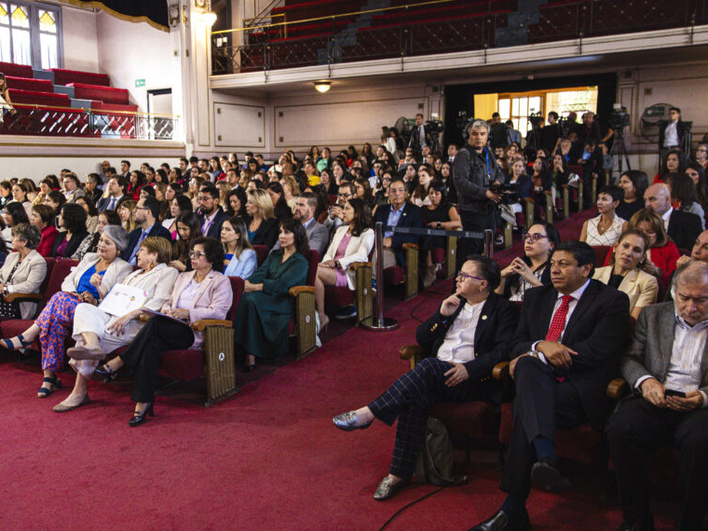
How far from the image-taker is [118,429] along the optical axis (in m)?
3.27

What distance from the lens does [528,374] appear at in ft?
8.32

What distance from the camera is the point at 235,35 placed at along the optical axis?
13048 millimetres

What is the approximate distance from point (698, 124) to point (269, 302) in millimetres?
9403

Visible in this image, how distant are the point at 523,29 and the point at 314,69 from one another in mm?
3566

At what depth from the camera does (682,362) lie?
2.54 metres

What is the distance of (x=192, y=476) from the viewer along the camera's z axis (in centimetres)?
278

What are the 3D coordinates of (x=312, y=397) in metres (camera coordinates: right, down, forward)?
(-0.25, 0.78, 3.76)

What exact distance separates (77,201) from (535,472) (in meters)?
5.93

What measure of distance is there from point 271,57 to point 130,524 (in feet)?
35.8

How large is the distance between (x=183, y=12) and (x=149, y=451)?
1079 cm

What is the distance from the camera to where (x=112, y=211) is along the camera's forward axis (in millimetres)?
5246

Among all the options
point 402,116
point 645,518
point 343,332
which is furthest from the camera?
point 402,116

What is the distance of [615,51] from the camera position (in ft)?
31.3

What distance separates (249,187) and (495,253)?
9.77 feet

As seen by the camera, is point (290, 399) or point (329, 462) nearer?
point (329, 462)

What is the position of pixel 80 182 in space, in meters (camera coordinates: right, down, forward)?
(-4.28, -1.30, 9.64)

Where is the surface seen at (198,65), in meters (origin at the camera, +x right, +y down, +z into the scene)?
(-3.05, -3.91, 12.27)

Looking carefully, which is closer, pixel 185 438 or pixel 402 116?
pixel 185 438

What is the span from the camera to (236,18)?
13128mm

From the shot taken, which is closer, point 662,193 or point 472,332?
point 472,332

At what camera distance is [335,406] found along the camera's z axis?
142 inches

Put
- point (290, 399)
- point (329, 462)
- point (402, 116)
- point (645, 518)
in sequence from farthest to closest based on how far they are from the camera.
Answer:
point (402, 116)
point (290, 399)
point (329, 462)
point (645, 518)
